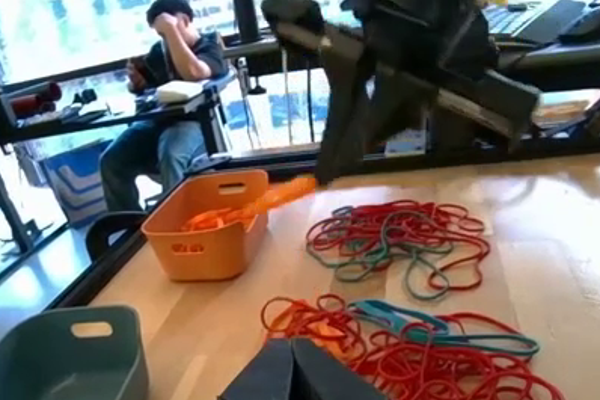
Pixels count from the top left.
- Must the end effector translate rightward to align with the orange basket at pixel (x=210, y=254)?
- no
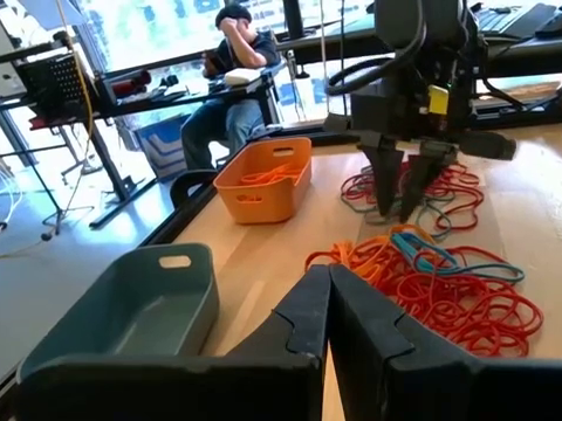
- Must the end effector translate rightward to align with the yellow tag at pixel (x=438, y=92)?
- yes
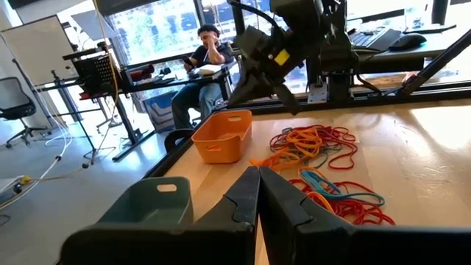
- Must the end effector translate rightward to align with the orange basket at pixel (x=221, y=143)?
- no
